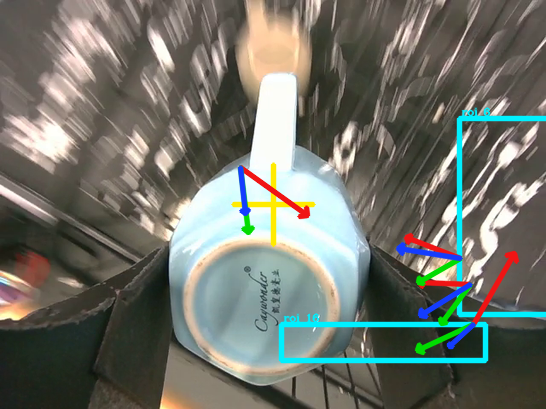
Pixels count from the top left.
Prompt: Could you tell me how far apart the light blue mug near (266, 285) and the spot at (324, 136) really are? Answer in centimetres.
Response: about 27.3 centimeters

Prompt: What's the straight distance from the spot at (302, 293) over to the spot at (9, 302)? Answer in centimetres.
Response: about 44.6 centimeters

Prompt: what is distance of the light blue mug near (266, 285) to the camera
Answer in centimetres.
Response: about 9.6 centimeters

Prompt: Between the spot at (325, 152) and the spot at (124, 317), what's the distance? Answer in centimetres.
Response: about 29.2 centimeters

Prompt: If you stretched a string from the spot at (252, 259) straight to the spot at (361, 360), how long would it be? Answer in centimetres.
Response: about 32.2 centimeters

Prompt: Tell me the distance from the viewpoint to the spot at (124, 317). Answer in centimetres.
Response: about 8.3 centimeters

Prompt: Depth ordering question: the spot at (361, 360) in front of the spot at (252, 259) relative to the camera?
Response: no

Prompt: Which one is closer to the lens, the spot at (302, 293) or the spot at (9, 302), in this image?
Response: the spot at (302, 293)

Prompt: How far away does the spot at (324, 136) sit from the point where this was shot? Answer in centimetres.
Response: about 34.7 centimeters

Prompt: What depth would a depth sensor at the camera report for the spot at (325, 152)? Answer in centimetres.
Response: about 34.7 centimeters

